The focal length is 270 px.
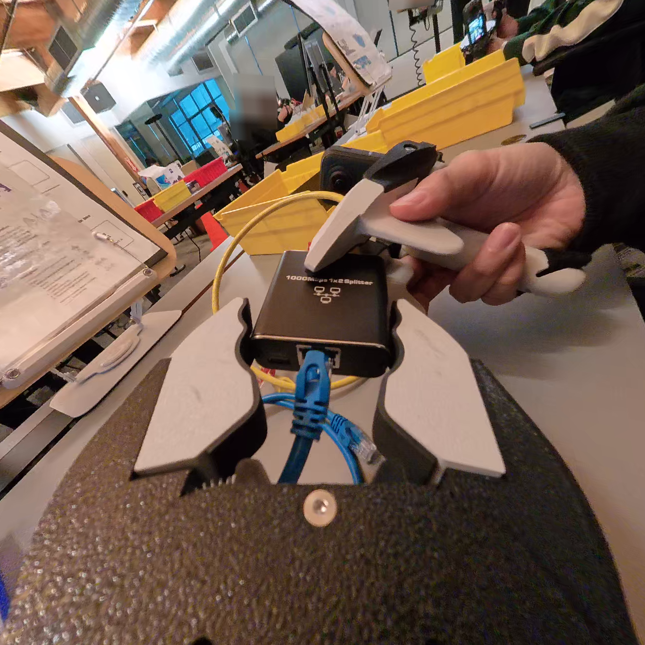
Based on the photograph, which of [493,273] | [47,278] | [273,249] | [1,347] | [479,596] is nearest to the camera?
[479,596]

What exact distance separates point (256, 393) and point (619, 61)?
44.08 inches

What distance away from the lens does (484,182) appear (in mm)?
143

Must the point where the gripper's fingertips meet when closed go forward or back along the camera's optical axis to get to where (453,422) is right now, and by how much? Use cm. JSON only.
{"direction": "back", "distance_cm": 7.4}

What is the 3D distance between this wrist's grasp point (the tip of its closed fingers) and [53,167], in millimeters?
522

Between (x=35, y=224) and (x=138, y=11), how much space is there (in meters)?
6.20

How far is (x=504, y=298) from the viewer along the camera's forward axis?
0.16 meters

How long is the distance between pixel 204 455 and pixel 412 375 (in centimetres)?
6.0

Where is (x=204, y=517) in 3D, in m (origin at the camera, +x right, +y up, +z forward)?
(-0.021, -0.034, 0.048)

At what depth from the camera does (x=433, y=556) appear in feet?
0.14

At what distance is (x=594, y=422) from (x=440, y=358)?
133 mm

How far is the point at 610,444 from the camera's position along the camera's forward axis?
5.49 inches

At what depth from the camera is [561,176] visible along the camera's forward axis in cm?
15.9

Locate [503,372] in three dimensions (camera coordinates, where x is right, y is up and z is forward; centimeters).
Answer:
(12.6, -3.5, 18.8)

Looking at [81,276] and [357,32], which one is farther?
[357,32]

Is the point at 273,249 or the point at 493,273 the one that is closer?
the point at 493,273

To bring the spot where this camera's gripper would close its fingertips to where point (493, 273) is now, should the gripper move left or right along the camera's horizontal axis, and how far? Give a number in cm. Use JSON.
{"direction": "right", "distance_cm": 9.1}

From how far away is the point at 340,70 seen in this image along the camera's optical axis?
441.1 cm

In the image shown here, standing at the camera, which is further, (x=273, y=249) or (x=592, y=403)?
(x=273, y=249)

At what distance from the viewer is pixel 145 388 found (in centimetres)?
7.7

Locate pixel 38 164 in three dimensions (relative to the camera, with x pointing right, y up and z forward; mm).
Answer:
(-413, 230, 393)

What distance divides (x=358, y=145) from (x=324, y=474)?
524 millimetres

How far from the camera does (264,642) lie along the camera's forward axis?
36 mm

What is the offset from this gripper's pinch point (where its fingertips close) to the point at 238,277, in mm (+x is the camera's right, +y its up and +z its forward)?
(-163, 76, 386)

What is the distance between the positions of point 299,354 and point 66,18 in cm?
612.7

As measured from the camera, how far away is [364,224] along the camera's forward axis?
121mm

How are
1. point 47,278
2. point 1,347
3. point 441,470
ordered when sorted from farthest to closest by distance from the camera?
point 47,278 → point 1,347 → point 441,470
